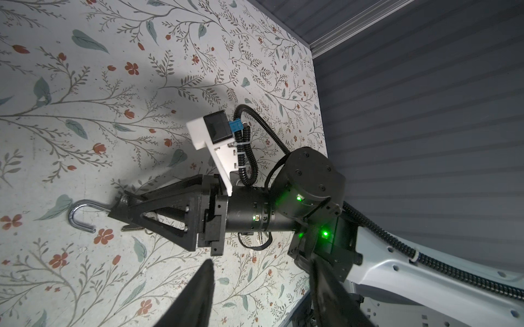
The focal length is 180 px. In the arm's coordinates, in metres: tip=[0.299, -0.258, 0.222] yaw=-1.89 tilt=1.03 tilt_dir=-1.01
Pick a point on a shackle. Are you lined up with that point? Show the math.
Shackle: pixel (82, 215)
Where the gripper would land if lowered straight down: (139, 238)
Error right in the image ≈ -0.057 m
Error up in the image ≈ 0.026 m
Image right, in the arm's axes = (cos(yaw), sin(yaw)) = (cos(-1.89), sin(-1.89)) = (-0.314, -0.949)
Image up, in the arm's axes = (-sin(yaw), cos(yaw)) = (0.949, -0.314)
Move = error right × image right + error up × image up = -0.057 × (-0.314, -0.949) + 0.026 × (0.949, -0.314) = (0.043, 0.046) m
New position = tip + move = (0.299, -0.258) + (0.043, 0.046) = (0.342, -0.212) m
Distance to move = √(0.043² + 0.046²) = 0.063 m
Lined up (within 0.02 m)? 0.063 ≥ 0.02, so no
